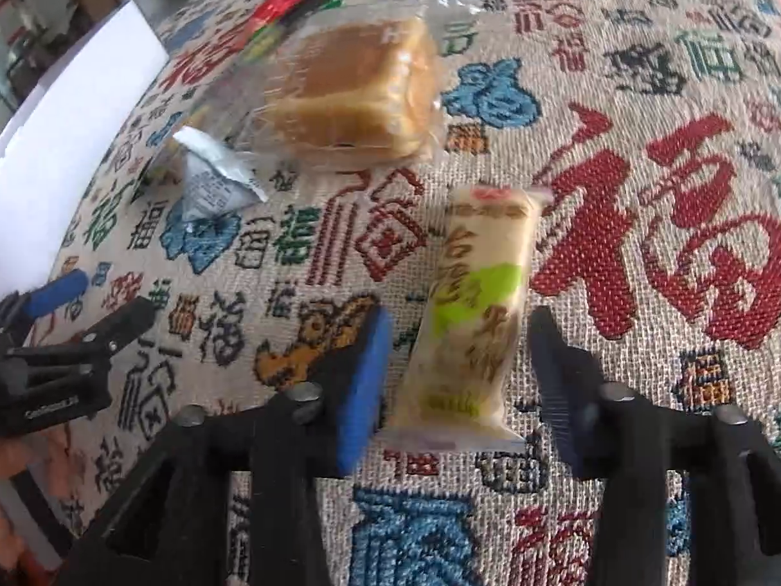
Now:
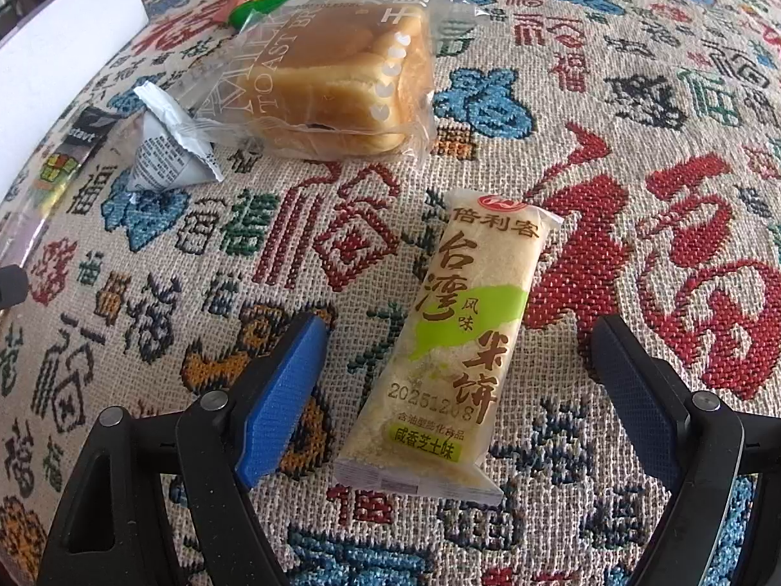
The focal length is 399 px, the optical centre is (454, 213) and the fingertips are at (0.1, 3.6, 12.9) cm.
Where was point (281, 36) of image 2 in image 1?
[297, 69]
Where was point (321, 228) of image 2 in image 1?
[359, 231]
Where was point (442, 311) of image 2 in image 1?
[451, 295]
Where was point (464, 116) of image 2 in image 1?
[474, 111]
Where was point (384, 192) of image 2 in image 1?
[410, 192]
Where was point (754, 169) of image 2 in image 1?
[757, 123]
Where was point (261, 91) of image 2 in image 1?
[289, 122]
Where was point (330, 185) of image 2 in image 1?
[363, 192]
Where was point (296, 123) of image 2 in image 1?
[323, 145]
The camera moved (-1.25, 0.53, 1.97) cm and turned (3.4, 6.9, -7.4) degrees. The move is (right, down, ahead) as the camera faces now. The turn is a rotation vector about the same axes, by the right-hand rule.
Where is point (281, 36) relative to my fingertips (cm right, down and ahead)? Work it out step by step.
Same point in image 1: (297, 69)
Lens distortion: too large to triangulate
Estimated depth ≈ 14.5 cm
Right of the camera ≈ -7.3 cm
Down from the camera ≈ -7.5 cm
Offset = (right, down, depth) − fingertips = (-7.3, -7.5, 14.5) − (0.1, 3.6, 12.9) = (-7.4, -11.1, 1.6) cm
Between the fingers? no
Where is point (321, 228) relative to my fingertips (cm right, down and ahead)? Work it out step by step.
Same point in image 1: (359, 231)
Lens distortion: too large to triangulate
Estimated depth ≈ 14.3 cm
Right of the camera ≈ -5.0 cm
Down from the camera ≈ 0.5 cm
Offset = (right, down, depth) − fingertips = (-5.0, 0.5, 14.3) − (0.1, 3.6, 12.9) = (-5.1, -3.1, 1.4) cm
Between the fingers? no
